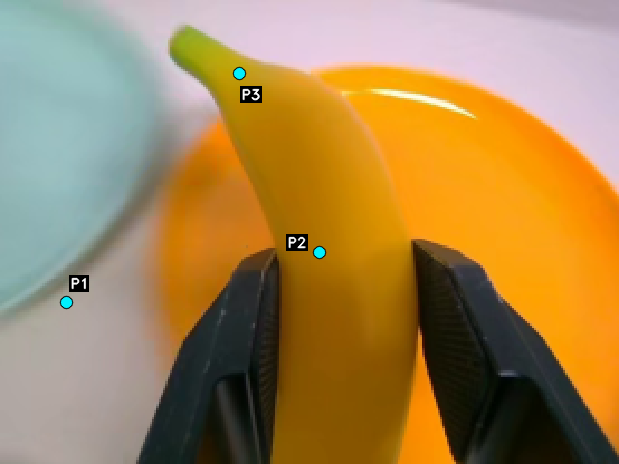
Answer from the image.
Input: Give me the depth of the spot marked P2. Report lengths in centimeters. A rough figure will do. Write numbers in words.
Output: Nine centimetres.
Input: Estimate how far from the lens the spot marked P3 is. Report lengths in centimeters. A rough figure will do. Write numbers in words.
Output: Ten centimetres.
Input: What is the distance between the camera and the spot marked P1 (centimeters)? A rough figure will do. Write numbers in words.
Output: Fourteen centimetres.
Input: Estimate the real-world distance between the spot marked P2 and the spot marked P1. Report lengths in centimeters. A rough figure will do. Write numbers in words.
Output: Eleven centimetres.
